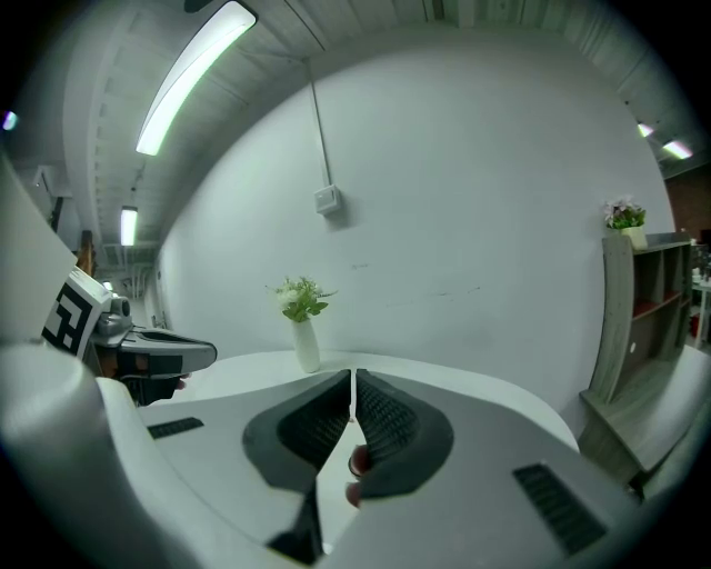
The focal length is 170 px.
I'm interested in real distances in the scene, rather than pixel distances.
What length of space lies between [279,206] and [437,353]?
2.864 feet

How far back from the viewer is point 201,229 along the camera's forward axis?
1028 millimetres

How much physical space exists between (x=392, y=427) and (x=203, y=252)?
155.5 cm

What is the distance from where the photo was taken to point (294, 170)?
0.637 m

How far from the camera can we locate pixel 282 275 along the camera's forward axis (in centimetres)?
71.5

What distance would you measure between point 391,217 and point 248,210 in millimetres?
763

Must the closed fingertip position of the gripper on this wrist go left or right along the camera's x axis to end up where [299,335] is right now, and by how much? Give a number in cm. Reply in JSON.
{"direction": "left", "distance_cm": 16.0}

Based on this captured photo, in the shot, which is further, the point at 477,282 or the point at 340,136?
the point at 340,136

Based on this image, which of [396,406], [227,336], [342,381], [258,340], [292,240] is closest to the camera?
[396,406]

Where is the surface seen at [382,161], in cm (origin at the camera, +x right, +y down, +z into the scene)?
(9.9, -43.1, 50.1)

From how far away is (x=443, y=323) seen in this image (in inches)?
19.23

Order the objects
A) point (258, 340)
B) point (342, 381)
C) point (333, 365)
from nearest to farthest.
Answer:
point (342, 381) → point (333, 365) → point (258, 340)

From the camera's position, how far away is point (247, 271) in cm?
81.7

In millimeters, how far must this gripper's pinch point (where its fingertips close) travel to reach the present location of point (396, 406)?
47

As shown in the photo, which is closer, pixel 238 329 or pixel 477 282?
pixel 477 282

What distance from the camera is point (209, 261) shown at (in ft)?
3.261

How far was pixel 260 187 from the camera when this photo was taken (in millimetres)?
726

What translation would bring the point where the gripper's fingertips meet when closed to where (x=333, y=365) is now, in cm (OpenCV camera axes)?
(-6.2, 21.7, 43.2)

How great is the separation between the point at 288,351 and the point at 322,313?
0.904ft

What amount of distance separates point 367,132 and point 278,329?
934 millimetres

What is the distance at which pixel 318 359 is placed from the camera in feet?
1.694

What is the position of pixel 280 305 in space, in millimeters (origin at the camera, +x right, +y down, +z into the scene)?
(-209, 55, 452)

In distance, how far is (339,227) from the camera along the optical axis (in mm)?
591

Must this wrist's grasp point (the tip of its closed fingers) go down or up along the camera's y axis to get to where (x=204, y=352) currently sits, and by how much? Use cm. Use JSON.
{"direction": "down", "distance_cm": 2.3}

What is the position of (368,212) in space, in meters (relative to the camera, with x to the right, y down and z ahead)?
(0.048, -0.250, 0.545)

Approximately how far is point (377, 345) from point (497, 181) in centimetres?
67.5

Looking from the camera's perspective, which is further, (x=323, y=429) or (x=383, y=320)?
(x=383, y=320)
